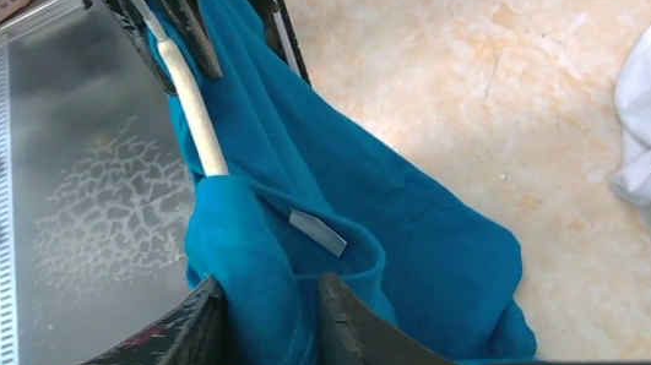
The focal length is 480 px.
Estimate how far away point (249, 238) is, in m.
0.131
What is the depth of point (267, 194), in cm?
16.6
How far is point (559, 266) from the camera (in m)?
0.472
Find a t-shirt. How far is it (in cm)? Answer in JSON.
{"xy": [262, 276], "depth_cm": 12.8}
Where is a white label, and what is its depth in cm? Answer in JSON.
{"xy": [318, 230], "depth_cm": 17.6}
